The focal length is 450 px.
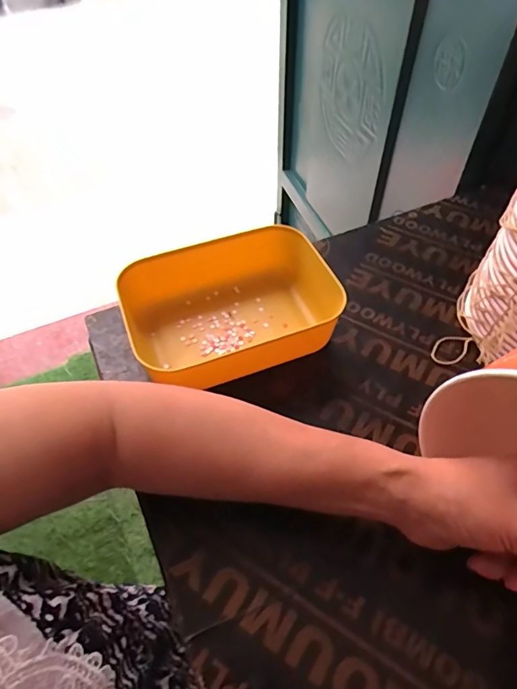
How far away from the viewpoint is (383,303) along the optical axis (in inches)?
18.55

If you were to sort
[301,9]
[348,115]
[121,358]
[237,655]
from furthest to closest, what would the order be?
[301,9]
[348,115]
[121,358]
[237,655]

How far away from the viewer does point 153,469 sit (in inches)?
11.96

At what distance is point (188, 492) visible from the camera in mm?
322

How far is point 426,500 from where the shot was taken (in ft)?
0.890

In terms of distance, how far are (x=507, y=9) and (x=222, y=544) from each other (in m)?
0.700

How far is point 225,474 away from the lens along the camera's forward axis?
0.301 metres

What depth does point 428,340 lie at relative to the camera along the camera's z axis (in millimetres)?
438

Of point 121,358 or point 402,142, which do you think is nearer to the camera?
point 121,358

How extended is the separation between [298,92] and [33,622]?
1.234 metres

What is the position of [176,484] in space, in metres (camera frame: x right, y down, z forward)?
(-0.058, 0.099, 0.315)

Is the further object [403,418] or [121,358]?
[121,358]

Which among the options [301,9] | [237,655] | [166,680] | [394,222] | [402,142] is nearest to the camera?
[237,655]

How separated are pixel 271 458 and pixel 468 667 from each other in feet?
0.582

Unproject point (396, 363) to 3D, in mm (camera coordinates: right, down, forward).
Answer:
(131, 18, 422)

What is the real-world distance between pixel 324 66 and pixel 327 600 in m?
1.012

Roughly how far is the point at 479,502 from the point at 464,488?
0.43 inches

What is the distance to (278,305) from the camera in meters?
0.468

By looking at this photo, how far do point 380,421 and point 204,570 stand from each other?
0.605 feet

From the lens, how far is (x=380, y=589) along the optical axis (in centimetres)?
30.6

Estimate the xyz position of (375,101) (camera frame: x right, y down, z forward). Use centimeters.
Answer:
(20.5, -42.3, 77.6)

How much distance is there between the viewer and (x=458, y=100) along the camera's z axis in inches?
25.52

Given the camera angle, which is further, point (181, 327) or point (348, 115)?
point (348, 115)
